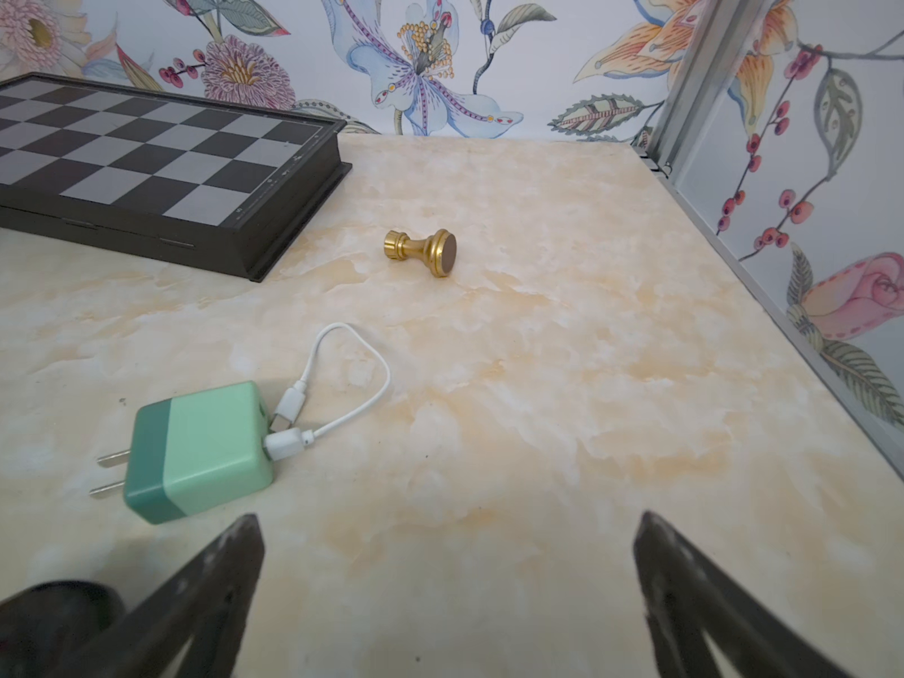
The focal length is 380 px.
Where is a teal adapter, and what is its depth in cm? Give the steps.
Pixel: (202, 453)
Edge pixels: (220, 387), (264, 488)
Span in the image = √((264 − 220)² + (488 − 387)²) = 110 px
True span ≈ 4.5 cm
Distance = focal length × true span / span in the image = 380 × 4.5 / 110 = 15.5 cm
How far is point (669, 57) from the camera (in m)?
0.41
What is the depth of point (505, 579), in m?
0.15
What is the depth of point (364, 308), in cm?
24.0
